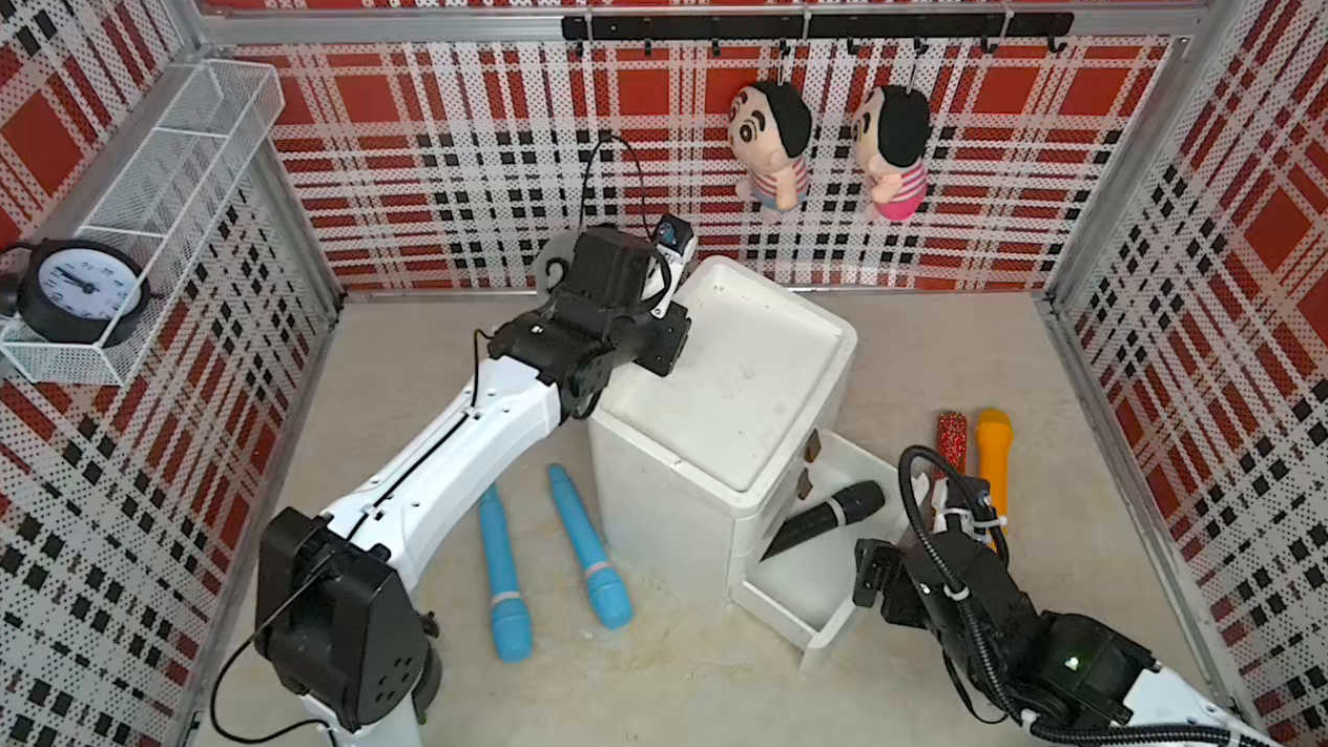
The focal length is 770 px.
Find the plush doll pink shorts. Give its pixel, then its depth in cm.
(893, 125), 94.4 cm
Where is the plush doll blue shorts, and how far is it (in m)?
(770, 128), 0.930 m
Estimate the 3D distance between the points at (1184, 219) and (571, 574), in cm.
90.5
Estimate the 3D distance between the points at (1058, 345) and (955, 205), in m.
0.274
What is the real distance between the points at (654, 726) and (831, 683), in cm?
20.2
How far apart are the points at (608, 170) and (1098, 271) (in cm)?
76.6
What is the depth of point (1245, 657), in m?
0.895
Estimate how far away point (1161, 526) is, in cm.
103.0
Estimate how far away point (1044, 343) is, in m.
1.196
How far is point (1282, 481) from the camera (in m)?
0.835
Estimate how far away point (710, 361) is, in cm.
83.8
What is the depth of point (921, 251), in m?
1.241
